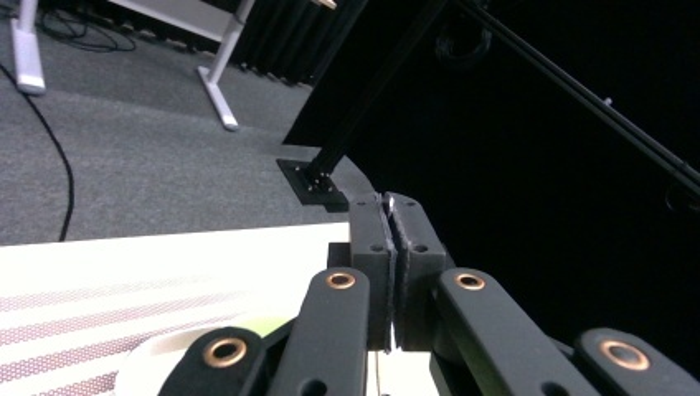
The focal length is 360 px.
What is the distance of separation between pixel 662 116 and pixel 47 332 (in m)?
1.348

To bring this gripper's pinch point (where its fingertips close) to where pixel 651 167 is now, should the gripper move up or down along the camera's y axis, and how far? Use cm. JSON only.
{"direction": "up", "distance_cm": 9.3}

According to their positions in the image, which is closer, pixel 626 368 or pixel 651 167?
pixel 626 368

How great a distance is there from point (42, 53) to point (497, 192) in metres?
1.805

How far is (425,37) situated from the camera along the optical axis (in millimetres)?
1405

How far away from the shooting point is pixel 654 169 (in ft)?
3.317

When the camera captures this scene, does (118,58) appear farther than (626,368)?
Yes

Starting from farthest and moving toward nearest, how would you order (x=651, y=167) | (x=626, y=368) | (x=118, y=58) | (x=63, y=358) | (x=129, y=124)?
(x=118, y=58) → (x=129, y=124) → (x=651, y=167) → (x=63, y=358) → (x=626, y=368)

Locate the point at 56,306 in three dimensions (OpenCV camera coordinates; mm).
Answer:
(-201, 75, 244)

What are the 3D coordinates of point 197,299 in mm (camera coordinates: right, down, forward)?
(-130, 88, 307)

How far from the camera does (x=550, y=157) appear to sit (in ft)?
3.915

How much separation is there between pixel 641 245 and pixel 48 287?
4.386 feet

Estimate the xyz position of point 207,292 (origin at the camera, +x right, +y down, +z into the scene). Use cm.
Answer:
(-12.5, 8.5, 31.6)

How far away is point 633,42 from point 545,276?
2.500ft

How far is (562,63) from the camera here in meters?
1.147

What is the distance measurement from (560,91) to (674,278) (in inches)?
25.04

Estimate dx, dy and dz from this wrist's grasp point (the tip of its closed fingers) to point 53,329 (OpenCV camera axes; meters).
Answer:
(-0.206, 0.081, 0.122)

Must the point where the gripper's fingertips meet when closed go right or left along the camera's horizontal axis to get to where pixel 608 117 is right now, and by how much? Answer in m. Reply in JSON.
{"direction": "right", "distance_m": 0.745}

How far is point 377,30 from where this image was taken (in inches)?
52.56

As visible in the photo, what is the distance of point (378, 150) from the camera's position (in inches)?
66.51

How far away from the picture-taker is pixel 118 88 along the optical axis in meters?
1.468

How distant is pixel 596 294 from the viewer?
1.123 metres

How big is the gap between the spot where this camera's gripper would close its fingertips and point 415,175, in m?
1.480

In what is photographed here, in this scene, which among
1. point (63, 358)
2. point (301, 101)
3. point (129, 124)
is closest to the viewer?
point (63, 358)

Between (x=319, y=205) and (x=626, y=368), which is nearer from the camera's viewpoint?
(x=626, y=368)

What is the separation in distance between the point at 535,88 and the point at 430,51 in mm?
468

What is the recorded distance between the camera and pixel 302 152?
78.25 inches
